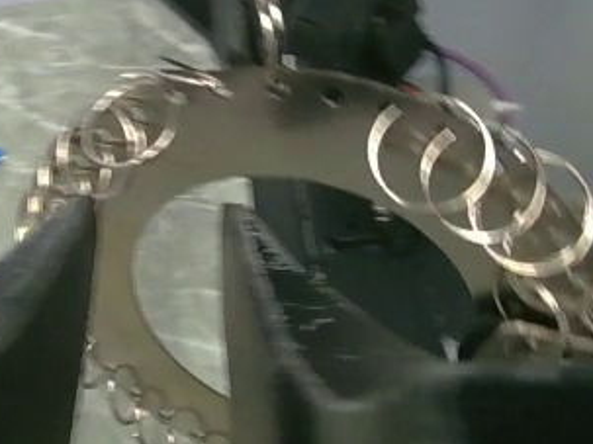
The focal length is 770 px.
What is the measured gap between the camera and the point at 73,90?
0.603m

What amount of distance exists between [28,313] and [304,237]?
16.03 inches

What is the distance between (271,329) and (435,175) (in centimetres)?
7.5

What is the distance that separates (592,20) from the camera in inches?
24.03

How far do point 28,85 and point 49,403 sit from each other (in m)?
0.551

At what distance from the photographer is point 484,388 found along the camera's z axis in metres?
0.036

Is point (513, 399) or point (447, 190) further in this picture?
point (447, 190)

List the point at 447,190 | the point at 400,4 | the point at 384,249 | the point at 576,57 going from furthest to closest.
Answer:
1. the point at 576,57
2. the point at 384,249
3. the point at 400,4
4. the point at 447,190

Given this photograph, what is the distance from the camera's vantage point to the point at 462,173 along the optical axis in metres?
0.154

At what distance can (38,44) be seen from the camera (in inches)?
25.52

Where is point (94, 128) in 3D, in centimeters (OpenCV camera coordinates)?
(-4.6, -2.1, 17.0)

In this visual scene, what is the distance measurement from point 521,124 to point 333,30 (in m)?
0.182

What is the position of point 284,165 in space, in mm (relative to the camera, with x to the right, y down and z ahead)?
(-3, -12, 168)

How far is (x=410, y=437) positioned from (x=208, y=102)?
0.130 meters

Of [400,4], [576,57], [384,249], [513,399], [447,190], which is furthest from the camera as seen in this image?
[576,57]

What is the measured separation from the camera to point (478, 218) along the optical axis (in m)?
0.158

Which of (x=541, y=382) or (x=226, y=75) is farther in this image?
(x=226, y=75)

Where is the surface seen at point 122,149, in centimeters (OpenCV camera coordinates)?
(-4.0, -1.6, 17.1)

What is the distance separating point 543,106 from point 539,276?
41.9 cm

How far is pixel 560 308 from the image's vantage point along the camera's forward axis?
6.51 inches

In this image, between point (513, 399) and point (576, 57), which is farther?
point (576, 57)

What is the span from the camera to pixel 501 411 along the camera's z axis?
35mm

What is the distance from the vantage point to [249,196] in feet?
1.718
